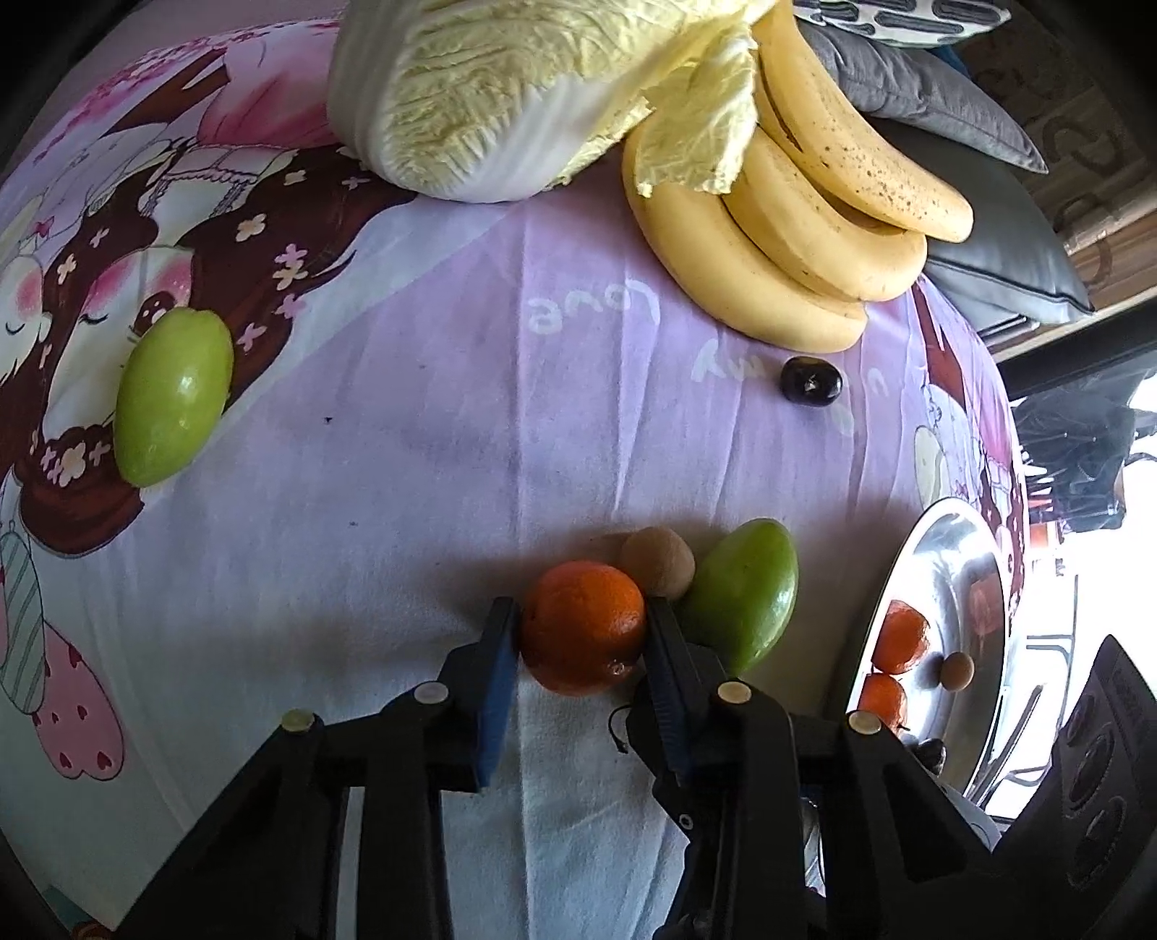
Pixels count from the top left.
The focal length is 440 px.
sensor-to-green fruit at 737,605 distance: 4.8 in
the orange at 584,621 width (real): 1.2 in
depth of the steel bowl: 8.1 in
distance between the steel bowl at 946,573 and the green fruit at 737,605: 8.1 in
